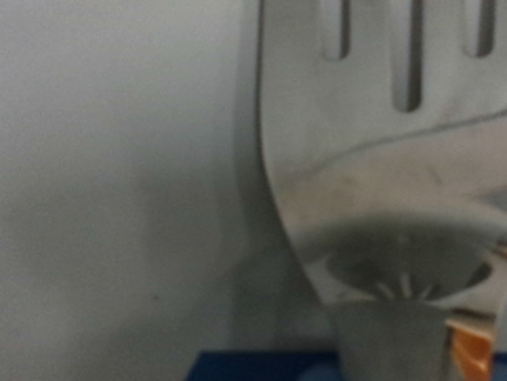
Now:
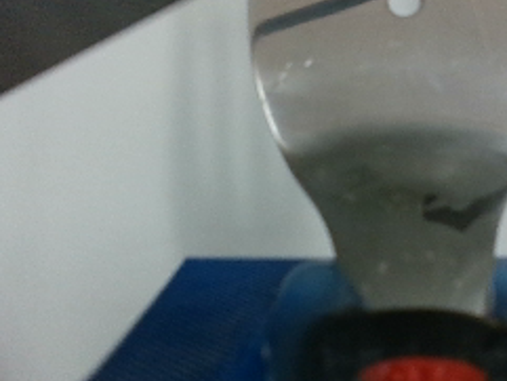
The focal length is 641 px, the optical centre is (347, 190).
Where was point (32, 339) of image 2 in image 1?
out of view
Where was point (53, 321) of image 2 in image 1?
out of view
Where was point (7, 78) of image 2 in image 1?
out of view
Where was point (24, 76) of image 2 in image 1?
out of view
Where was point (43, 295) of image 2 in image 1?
out of view
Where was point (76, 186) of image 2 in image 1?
out of view
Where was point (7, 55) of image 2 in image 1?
out of view
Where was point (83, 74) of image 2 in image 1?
out of view
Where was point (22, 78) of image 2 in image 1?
out of view
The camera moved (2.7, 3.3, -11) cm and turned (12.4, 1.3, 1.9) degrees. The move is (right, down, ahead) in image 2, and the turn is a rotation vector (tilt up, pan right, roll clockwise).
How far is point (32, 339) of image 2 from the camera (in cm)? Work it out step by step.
Match in image 1: out of view, so can't triangulate
Estimated depth ≈ 18.3 cm
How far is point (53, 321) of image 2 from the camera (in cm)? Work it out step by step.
Match in image 1: out of view, so can't triangulate
Estimated depth ≈ 18.5 cm
